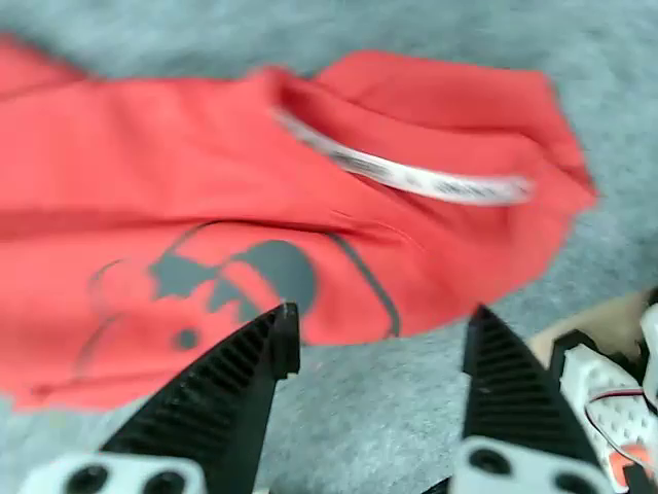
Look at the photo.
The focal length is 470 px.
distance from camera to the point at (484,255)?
Roughly 23.6 cm.
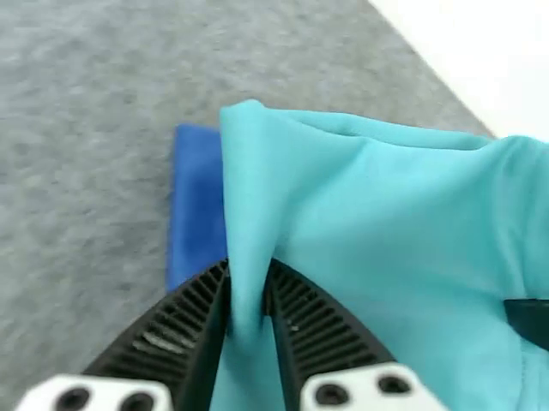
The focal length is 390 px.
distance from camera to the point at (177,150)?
Roughly 24.7 cm.
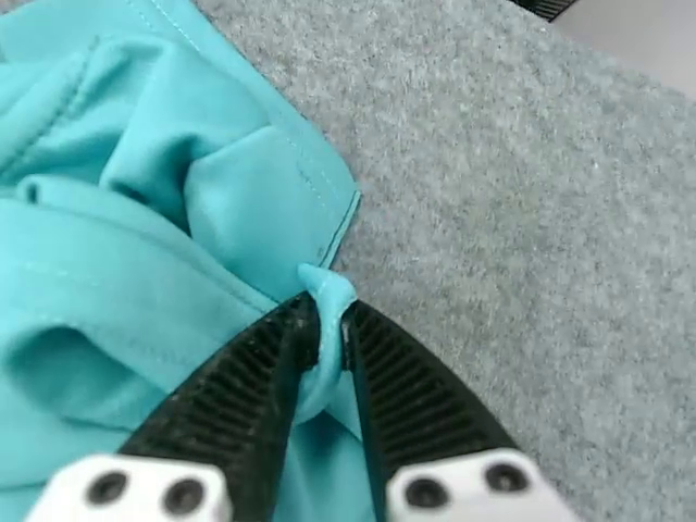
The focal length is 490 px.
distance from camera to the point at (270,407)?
Roughly 9.7 cm.
